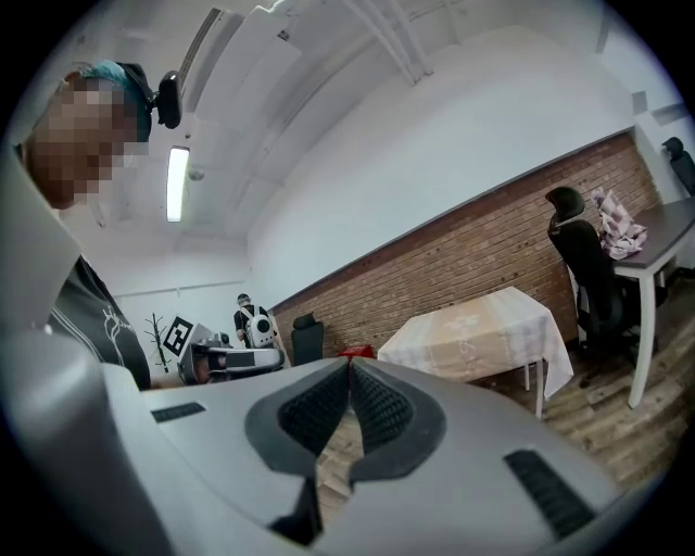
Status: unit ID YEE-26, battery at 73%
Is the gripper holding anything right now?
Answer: No, there is nothing between its jaws.
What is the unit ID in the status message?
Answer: YEE-26
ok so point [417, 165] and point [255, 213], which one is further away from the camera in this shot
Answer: point [255, 213]
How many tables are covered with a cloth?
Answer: One
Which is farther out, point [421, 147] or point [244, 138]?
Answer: point [244, 138]
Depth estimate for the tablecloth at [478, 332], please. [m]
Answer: 0.56 m
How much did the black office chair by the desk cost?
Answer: Can't tell from the photo
